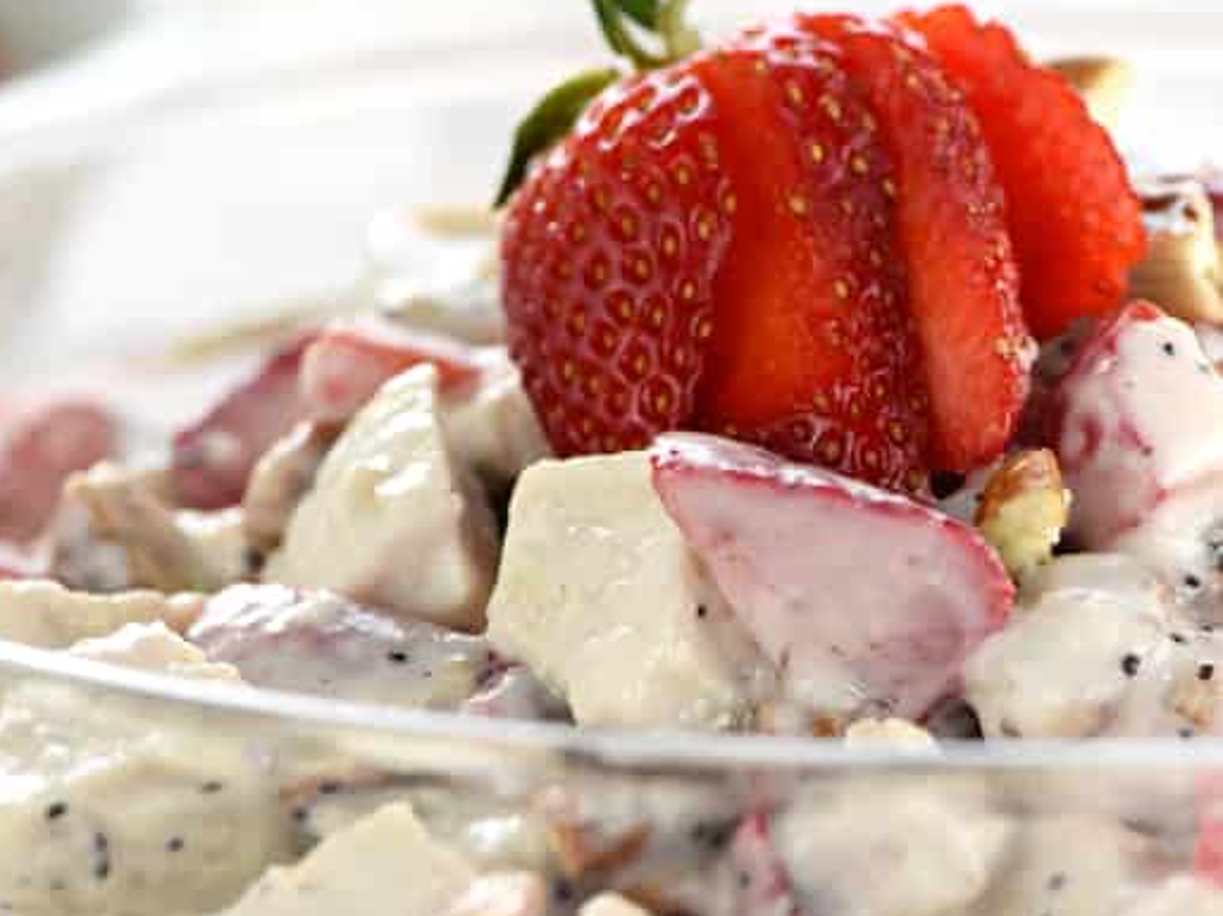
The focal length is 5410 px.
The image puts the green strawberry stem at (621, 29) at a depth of 43.2 cm.
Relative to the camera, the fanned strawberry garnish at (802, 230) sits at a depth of 40.9 cm.
